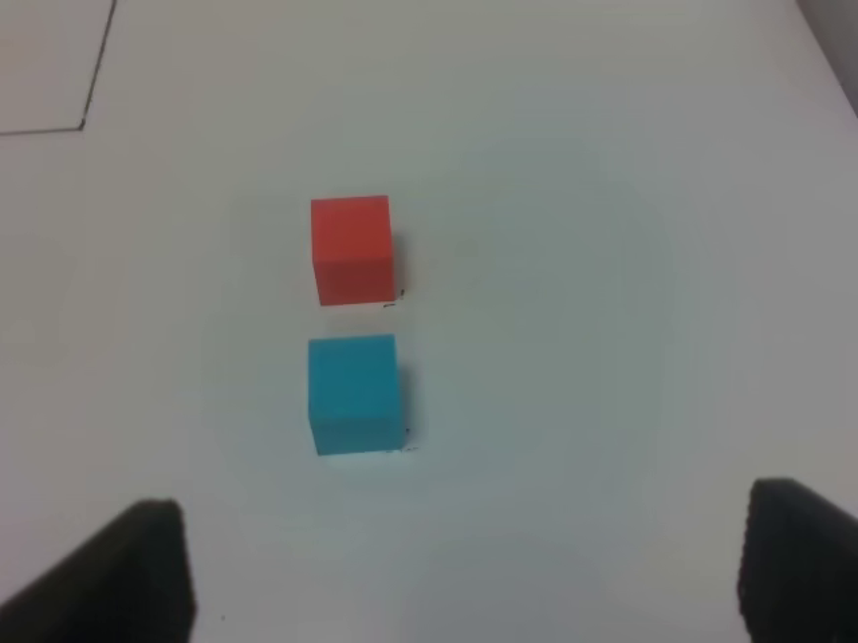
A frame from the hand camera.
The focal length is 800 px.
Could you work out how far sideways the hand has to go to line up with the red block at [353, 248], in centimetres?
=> left: 4.0 cm
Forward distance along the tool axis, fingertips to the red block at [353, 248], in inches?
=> approximately 11.3 in
